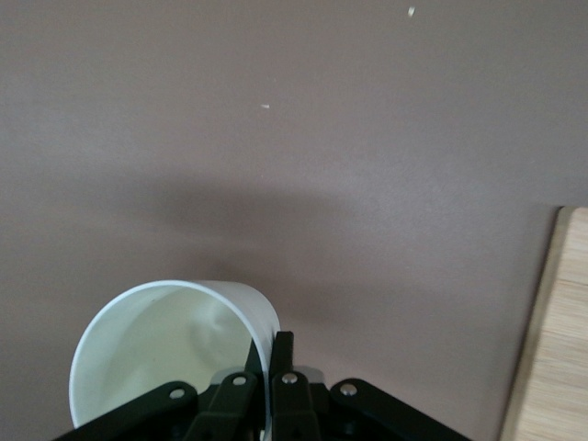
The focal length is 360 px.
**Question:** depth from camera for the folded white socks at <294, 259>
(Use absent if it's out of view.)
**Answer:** absent

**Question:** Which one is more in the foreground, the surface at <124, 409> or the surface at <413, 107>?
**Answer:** The surface at <124, 409> is closer.

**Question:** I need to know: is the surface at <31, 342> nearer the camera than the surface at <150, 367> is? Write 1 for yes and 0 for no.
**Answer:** 0

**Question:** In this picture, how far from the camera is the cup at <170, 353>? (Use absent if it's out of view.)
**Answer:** Roughly 8 inches from the viewpoint.

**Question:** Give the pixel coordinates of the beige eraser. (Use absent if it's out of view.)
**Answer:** absent

